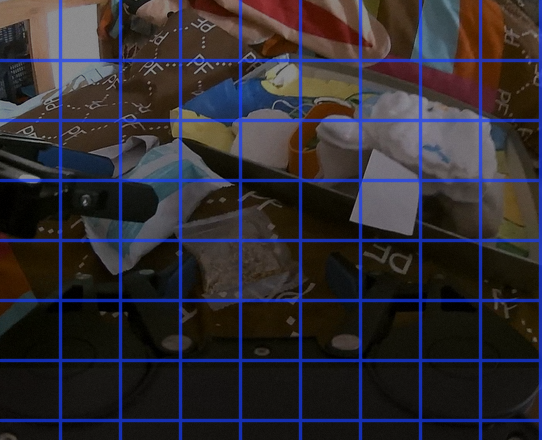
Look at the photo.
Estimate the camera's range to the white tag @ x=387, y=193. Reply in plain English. Roughly 140 mm.
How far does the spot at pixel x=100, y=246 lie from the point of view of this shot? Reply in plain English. Maybe 162 mm.
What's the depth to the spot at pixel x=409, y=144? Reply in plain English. Close to 165 mm.
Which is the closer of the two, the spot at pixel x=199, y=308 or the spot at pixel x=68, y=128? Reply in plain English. It's the spot at pixel x=199, y=308.
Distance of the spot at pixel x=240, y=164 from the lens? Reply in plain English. The depth is 220 mm.
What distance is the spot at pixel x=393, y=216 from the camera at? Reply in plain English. Around 132 mm.
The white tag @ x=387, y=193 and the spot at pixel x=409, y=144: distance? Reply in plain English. Somewhere around 51 mm.
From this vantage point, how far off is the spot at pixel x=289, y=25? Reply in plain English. Looks like 360 mm.
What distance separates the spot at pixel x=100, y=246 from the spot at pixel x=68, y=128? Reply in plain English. Estimated: 228 mm.
